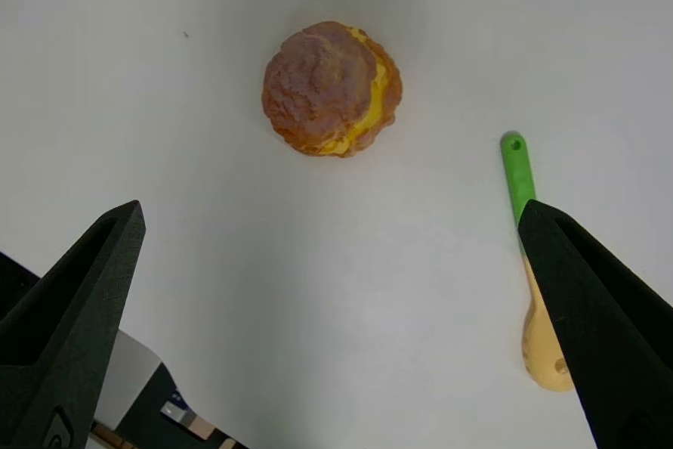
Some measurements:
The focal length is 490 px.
I'm wondering whether the bun located at x=331, y=89 is less wide than 2 inches.
nope

Estimate how far from the lens the bun located at x=331, y=89 is. Measure in inches. Roughly is fine.
10 inches

